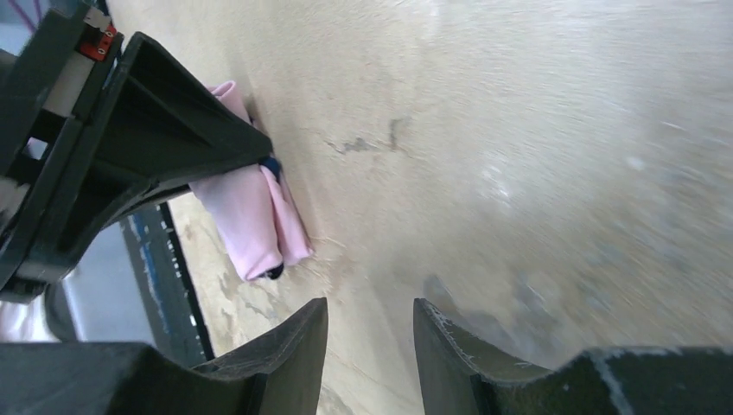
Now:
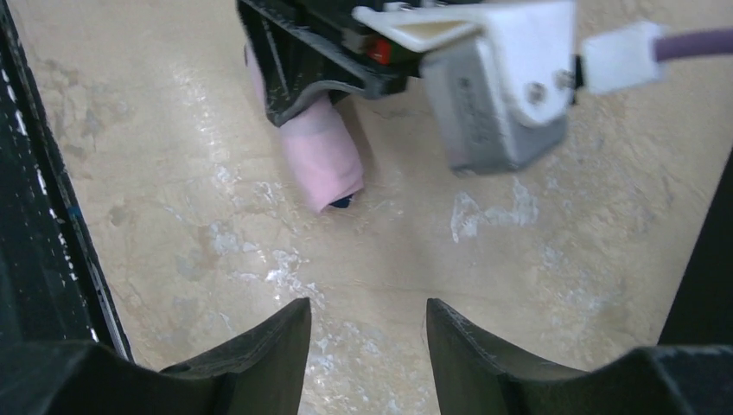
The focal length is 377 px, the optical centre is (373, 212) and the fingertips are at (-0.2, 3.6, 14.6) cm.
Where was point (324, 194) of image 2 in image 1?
[243, 269]
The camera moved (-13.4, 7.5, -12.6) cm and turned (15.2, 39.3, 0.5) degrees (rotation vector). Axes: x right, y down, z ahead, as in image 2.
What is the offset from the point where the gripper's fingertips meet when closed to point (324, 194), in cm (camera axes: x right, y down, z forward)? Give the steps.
In image 1: (243, 269)
Lens distortion: small
With the camera's turn undone = (243, 269) rotated by (-15.2, -39.3, -0.5) degrees = (-303, 492)
Disparity in x = -303 - 324 = -627 px
Pixels from centre = -303 - 373 = -676 px
Depth = (focal length * move right - pixels from centre * move ahead) / disparity = (377 * (-13.4) - (-676) * (-12.6)) / (-627) = (-5051.8 - 8517.6) / (-627) = -13569.4 / (-627) = 21.6 cm
Right of the camera = (x - centre x) * depth / focal length = (324 - 373) * 21.6 / 377 = -2.8 cm
Down from the camera = (y - centre y) * depth / focal length = (194 - 212) * 21.6 / 377 = -1.0 cm
Offset = (right, down, depth) - fingertips = (-2.8, -1.0, 21.6) - (-0.2, 3.6, 14.6) = (-2.6, -4.6, 7.0) cm
Between the fingers? no
